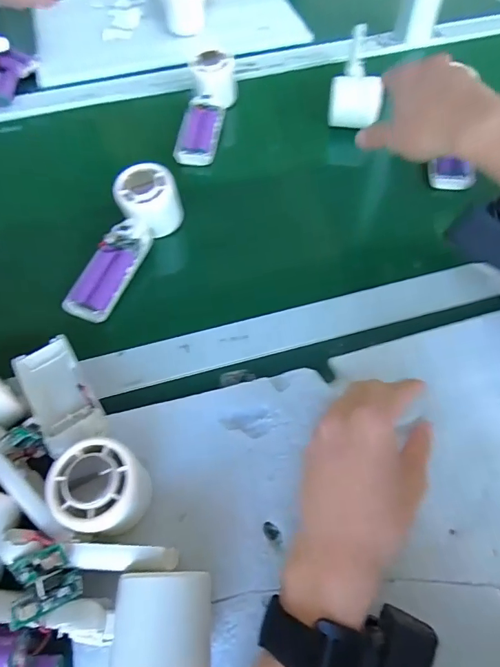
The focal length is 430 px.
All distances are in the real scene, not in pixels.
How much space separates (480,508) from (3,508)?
331 millimetres

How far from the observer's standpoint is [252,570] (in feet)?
0.964

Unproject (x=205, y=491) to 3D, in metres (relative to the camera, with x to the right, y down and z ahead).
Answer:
(-0.033, 0.116, 0.316)

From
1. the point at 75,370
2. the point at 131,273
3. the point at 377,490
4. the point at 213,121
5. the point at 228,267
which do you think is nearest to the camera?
the point at 377,490

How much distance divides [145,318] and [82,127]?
0.509 m

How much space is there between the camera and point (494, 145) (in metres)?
0.283

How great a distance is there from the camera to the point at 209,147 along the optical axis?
1.701 ft

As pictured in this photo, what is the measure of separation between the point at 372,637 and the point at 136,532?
0.159 meters

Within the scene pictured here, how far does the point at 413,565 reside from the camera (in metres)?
0.289

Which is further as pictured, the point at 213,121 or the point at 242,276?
the point at 242,276

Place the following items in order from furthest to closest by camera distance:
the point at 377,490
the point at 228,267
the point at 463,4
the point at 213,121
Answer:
the point at 463,4 → the point at 228,267 → the point at 213,121 → the point at 377,490

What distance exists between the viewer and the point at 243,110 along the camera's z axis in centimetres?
63.2

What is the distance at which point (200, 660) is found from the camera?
241mm

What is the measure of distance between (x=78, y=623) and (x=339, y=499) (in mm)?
164

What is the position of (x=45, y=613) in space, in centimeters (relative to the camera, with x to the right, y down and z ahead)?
(-11.5, 15.8, 24.1)

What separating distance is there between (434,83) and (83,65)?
1.740ft

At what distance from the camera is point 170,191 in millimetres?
435

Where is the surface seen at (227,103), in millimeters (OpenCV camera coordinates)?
(-30, -305, 567)

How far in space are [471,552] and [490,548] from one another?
1.4cm

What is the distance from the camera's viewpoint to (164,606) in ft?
0.809

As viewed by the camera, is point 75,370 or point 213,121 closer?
point 75,370

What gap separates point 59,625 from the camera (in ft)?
0.790

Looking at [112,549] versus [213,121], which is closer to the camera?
[112,549]
